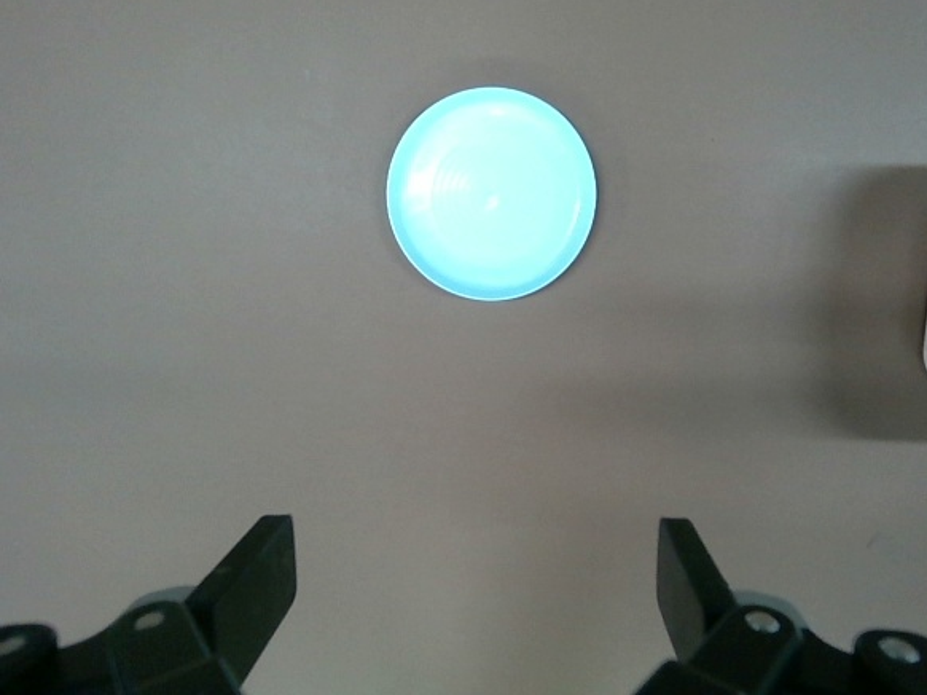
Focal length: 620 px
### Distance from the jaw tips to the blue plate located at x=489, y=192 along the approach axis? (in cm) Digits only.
40.8

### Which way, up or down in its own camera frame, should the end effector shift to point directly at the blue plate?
up

